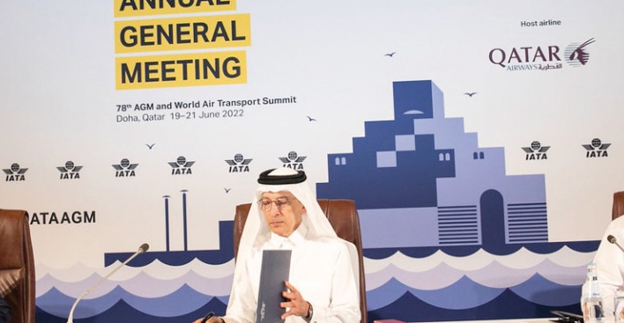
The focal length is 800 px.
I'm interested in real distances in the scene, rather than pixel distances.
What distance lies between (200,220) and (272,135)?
1.97 feet

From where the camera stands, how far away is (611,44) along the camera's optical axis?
4.28 m

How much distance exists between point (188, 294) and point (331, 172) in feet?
3.30

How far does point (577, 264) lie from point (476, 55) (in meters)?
1.21

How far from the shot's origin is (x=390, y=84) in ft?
14.1

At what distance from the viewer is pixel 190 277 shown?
4241mm

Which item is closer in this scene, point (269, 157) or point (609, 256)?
point (609, 256)

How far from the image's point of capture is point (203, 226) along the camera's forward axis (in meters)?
4.26

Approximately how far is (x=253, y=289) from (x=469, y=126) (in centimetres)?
153

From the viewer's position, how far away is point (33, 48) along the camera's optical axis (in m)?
4.38

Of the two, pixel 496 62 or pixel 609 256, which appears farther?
pixel 496 62

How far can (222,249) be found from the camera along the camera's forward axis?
426 centimetres

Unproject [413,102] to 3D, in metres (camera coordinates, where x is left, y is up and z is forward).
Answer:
(-0.54, 0.31, 4.27)

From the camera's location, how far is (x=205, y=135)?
4.32 metres

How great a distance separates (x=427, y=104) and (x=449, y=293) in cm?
100

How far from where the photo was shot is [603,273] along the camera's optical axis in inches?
122

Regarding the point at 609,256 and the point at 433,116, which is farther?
the point at 433,116

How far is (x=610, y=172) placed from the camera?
4.22 meters

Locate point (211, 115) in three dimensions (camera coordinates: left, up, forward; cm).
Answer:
(54, 25, 433)

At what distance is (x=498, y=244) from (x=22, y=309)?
7.83ft

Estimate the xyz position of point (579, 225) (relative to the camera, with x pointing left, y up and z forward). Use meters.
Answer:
(-1.38, -0.33, 4.19)
